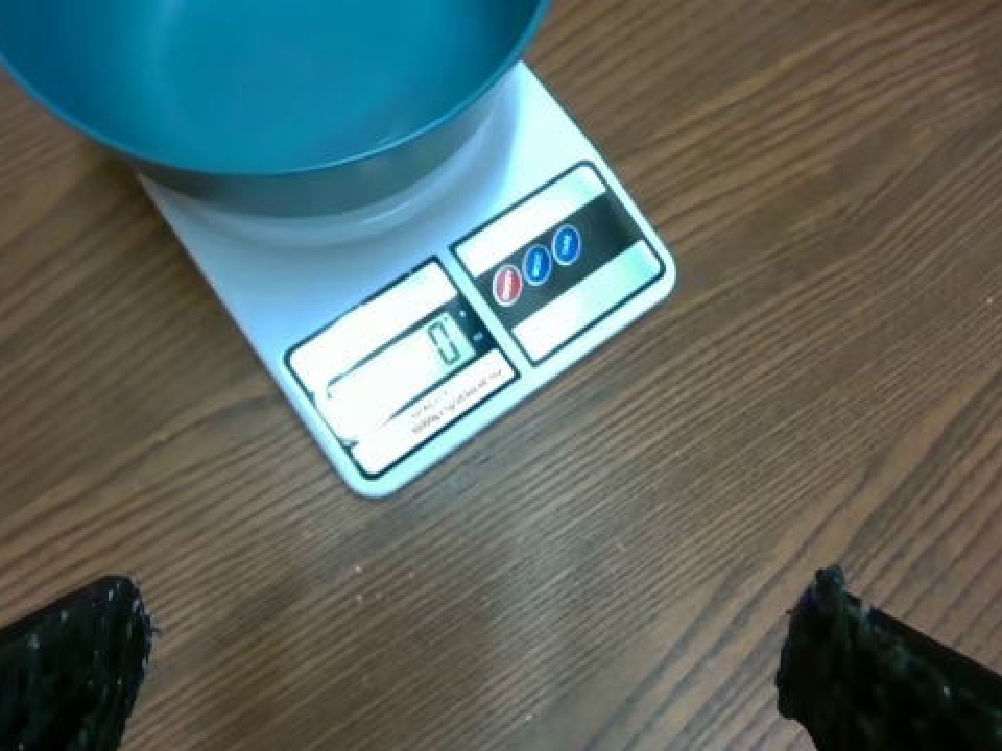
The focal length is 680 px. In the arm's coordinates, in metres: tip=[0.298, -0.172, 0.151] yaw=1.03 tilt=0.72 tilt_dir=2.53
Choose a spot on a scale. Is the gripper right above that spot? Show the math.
Scale: pixel (418, 303)
Going straight down, the gripper lands at: (447, 579)
Error right in the image ≈ -0.014 m
Error up in the image ≈ 0.098 m
Image right, in the arm's axes = (cos(yaw), sin(yaw)) = (cos(1.03), sin(1.03)) = (0.515, 0.857)
Image up, in the arm's axes = (-sin(yaw), cos(yaw)) = (-0.857, 0.515)
Move = error right * image right + error up * image up = -0.014 * (0.515, 0.857) + 0.098 * (-0.857, 0.515) = (-0.091, 0.038) m
Target = tip + move = (0.298, -0.172) + (-0.091, 0.038) = (0.207, -0.134) m
Distance to move = sqrt((-0.091)^2 + 0.038^2) = 0.099 m
Lined up (within 0.02 m)? 0.099 >= 0.02, so no
